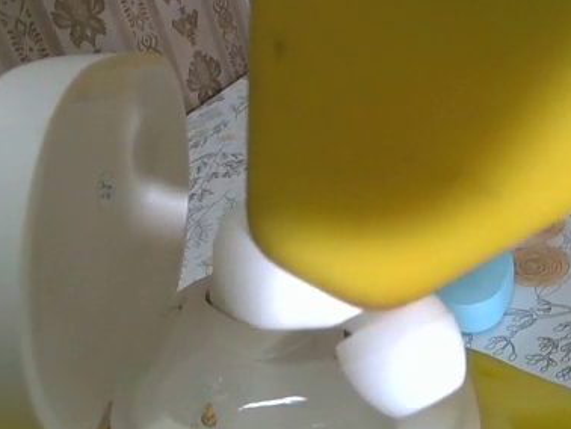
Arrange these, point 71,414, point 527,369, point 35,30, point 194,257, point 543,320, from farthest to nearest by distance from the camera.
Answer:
point 35,30 > point 194,257 > point 543,320 > point 527,369 > point 71,414

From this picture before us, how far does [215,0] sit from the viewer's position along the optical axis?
0.76m

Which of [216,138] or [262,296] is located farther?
[216,138]

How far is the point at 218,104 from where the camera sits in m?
0.73

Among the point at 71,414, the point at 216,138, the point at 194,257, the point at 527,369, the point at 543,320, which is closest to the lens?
the point at 71,414

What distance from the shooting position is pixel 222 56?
2.577ft

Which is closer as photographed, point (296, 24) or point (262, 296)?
point (296, 24)

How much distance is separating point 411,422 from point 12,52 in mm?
592

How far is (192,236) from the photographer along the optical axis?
0.48 m

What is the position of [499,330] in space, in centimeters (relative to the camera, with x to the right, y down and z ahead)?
(11.4, 6.1, 31.9)

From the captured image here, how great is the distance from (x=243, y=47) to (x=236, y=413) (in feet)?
2.64

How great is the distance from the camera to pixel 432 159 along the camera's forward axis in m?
0.04

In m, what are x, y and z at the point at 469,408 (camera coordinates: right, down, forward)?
(0.019, 0.020, 0.062)

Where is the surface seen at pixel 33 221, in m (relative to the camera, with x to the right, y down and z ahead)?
(-0.019, 0.000, 0.045)

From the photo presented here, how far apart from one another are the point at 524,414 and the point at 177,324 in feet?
0.14

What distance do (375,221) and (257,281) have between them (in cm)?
2.3

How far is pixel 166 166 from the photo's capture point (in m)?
0.09

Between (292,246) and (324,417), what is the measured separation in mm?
18

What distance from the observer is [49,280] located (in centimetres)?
5.0

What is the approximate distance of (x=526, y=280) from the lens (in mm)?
343

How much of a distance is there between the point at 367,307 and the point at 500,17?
29 millimetres

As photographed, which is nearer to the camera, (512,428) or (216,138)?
(512,428)

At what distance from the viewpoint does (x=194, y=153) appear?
61.7cm
